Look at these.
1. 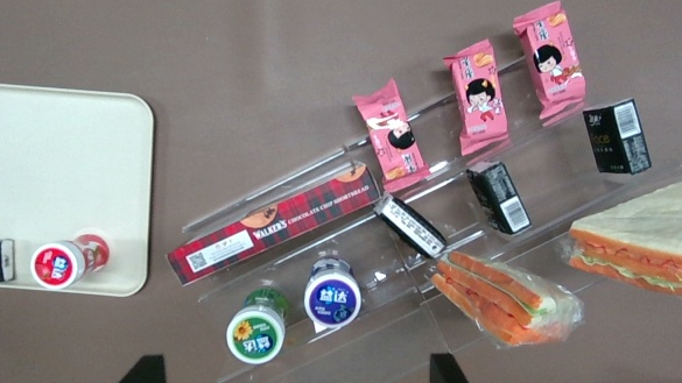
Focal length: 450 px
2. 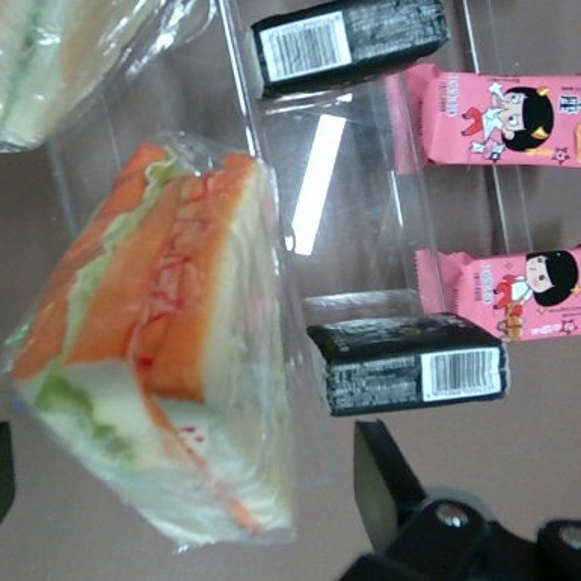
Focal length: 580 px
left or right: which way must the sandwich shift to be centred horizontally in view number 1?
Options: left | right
left

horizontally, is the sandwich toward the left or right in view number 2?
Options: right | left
left

